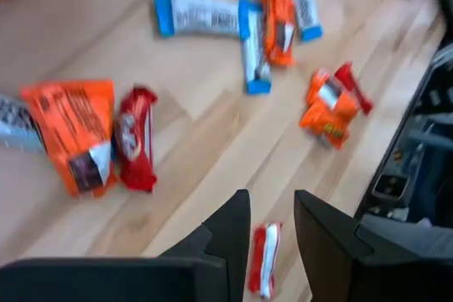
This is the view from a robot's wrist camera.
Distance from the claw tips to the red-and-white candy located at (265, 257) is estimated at 200 millimetres.
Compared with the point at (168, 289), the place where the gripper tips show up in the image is higher.
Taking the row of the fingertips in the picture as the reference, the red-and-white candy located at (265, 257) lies below it.
